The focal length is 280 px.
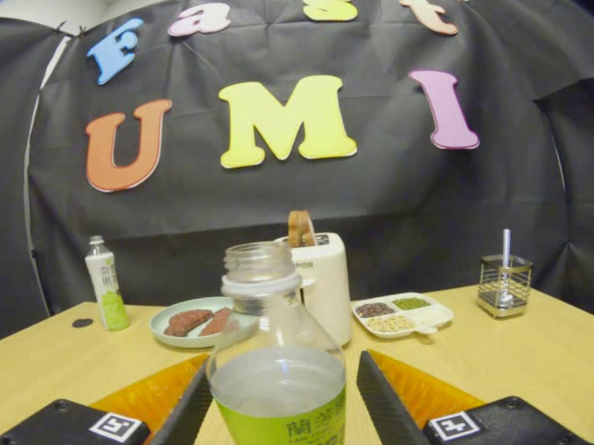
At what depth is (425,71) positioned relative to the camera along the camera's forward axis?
65.9 centimetres

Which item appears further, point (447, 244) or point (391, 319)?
point (447, 244)

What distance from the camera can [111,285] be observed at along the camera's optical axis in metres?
0.45

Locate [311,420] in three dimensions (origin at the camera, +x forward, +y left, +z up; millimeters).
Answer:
(91, -7, -96)

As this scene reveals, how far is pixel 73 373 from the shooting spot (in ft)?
0.80

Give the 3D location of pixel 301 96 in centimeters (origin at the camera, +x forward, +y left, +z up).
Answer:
(67.6, -1.3, 38.2)

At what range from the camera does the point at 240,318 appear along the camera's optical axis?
0.12 meters

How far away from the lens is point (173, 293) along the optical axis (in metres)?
0.66

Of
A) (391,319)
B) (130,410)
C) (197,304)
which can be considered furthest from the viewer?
(197,304)

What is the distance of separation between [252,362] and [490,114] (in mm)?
943

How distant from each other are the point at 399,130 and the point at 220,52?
1.937 feet

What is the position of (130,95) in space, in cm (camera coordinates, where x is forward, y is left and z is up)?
(68.5, 51.4, 47.3)

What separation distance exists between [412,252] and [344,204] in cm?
21.8

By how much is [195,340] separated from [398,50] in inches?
39.03

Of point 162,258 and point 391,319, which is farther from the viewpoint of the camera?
point 162,258

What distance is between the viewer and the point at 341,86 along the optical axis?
674 mm

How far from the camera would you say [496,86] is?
0.65 meters

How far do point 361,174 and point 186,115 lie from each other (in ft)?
1.64

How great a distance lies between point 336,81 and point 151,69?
1.916 ft

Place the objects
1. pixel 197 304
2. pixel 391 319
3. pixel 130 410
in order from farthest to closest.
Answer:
pixel 197 304, pixel 391 319, pixel 130 410

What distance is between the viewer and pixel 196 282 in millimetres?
662

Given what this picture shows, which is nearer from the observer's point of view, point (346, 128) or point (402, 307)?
point (402, 307)

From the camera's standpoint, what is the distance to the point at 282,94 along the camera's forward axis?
2.230ft
